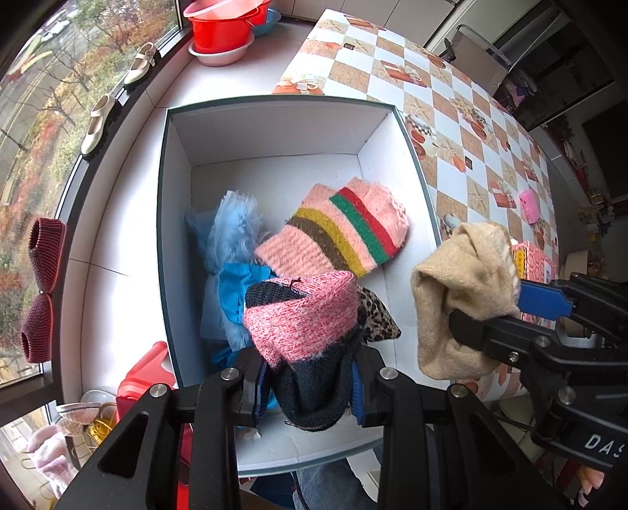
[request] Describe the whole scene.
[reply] Black gripper arms reach over an open box on a white surface beside a window, with knitted items and blue material in and above the box. A table with a checkered cloth is on the right, and red containers and shoes are nearby. Trees and a street can be seen outside.
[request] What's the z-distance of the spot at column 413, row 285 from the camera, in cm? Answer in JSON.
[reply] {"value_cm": 9.5}
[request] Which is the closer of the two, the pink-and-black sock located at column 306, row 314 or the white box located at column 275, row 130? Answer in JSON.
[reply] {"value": "pink-and-black sock"}
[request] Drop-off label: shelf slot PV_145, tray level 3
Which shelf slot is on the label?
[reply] PV_145
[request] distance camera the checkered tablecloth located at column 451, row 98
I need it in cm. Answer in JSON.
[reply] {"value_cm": 34.5}
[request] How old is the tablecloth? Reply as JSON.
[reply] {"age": null, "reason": "The photo can't show how old the tablecloth is."}
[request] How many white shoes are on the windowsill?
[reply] Two shoes
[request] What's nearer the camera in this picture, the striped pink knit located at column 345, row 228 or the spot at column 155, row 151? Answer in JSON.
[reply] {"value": "striped pink knit located at column 345, row 228"}
